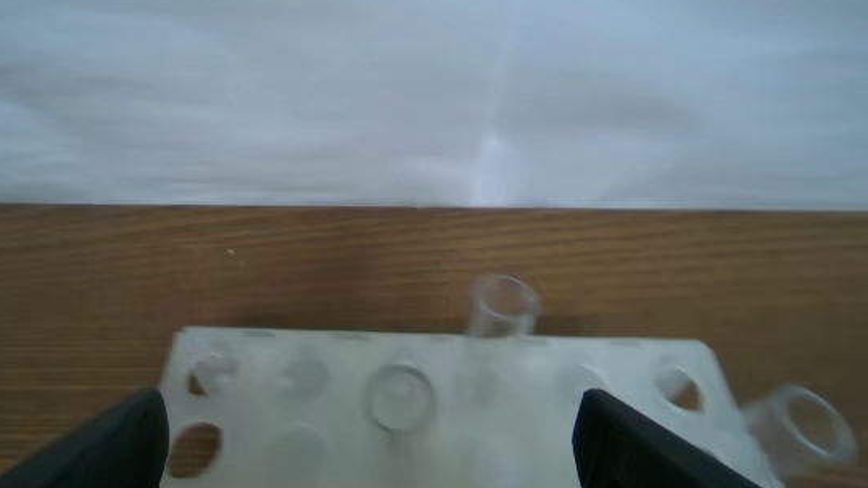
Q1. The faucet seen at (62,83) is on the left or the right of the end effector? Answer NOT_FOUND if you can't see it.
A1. NOT_FOUND

Q2. Please tell me the depth of the rack seen at (443,430) as seen from the camera. Use centimeters. Number only. Answer NOT_FOUND if you can't see it.
A2. 16.1

